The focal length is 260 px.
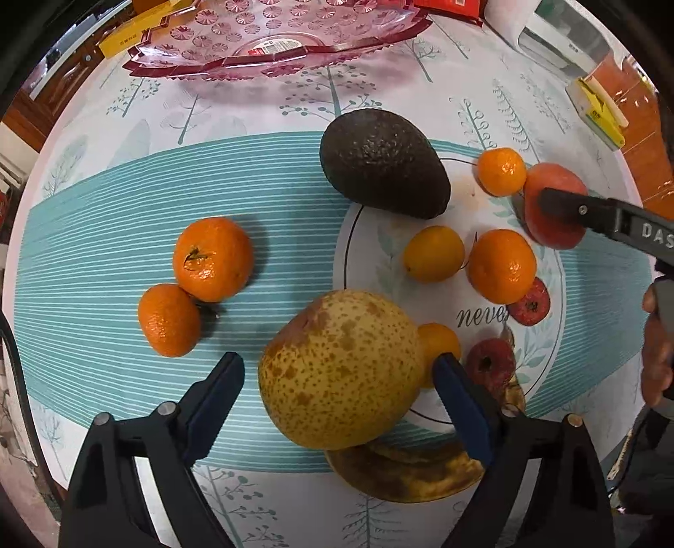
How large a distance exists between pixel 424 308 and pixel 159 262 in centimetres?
16.0

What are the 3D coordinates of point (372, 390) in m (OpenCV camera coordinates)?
(0.013, 0.036, 0.083)

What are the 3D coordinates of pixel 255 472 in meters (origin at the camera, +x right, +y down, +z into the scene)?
(-0.046, 0.109, 0.117)

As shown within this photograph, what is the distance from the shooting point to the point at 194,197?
140 mm

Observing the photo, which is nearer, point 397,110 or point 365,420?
point 365,420

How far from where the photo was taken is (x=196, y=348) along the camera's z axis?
126 millimetres

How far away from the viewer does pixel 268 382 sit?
3.61 inches

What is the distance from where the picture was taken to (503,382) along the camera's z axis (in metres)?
0.109

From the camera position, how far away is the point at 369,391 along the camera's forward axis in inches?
3.27

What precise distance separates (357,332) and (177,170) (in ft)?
0.528

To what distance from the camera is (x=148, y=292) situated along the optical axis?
10.6cm

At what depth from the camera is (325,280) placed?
0.138 m

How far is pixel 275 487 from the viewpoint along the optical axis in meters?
0.116

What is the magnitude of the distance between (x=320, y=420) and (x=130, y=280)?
0.144 metres

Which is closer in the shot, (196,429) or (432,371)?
(196,429)

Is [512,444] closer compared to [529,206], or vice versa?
[512,444]

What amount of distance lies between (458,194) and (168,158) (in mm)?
209
